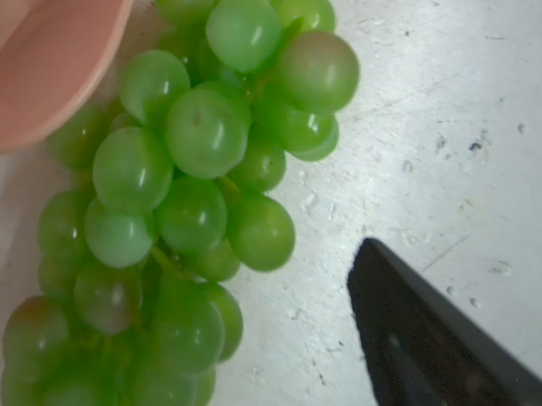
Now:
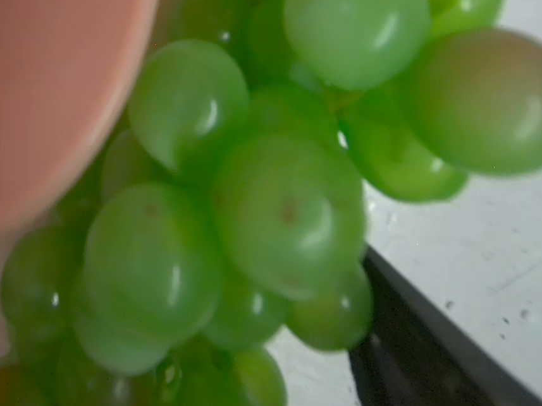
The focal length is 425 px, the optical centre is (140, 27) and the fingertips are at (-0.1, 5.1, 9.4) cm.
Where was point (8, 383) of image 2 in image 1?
[40, 306]
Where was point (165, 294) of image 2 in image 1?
[138, 178]
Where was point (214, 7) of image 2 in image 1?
[179, 42]
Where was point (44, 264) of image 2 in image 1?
[67, 208]
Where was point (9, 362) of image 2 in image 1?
[39, 295]
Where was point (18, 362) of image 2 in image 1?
[45, 295]
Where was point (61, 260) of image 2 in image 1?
[78, 208]
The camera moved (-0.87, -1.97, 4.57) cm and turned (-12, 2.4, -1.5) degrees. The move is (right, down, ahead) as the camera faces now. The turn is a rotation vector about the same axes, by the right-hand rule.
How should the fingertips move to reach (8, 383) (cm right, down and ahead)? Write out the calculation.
Match in image 1: (40, 306)
Lens distortion: small
Corrected for the turn = (40, 306) rotated by (12, -2.4, 1.5) degrees = (27, 192)
Shift in y = 192 - 383 = -191 px
Pixels from centre = 192 - 27 = 165 px
Depth = (focal length * move down - pixels from centre * move ahead) / shift = (425 * (-1.97) - 165 * 4.57) / (-191) = (-837.25 - 754.05) / (-191) = -1591.3 / (-191) = 8.3 cm
Right of the camera ~ -2.6 cm
Down from the camera ~ 6.6 cm
From the fingertips = (right, down, depth) - fingertips = (-2.6, 6.6, 8.3) - (-0.1, 5.1, 9.4) = (-2.5, 1.5, -1.1) cm
Between the fingers? maybe
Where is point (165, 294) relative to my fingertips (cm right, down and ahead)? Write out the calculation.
Match in image 1: (138, 178)
Lens distortion: small
Corrected for the turn = (138, 178) rotated by (12, -2.4, 1.5) degrees = (118, 83)
Shift in y = 83 - 294 = -211 px
Pixels from centre = 83 - 27 = 56 px
Depth = (focal length * move down - pixels from centre * move ahead) / shift = (425 * (-1.97) - 56 * 4.57) / (-211) = (-837.25 - 255.92) / (-211) = -1093.17 / (-211) = 5.2 cm
Right of the camera ~ 0.3 cm
Down from the camera ~ 3.0 cm
From the fingertips = (right, down, depth) - fingertips = (0.3, 3.0, 5.2) - (-0.1, 5.1, 9.4) = (0.4, -2.1, -4.2) cm
Between the fingers? no
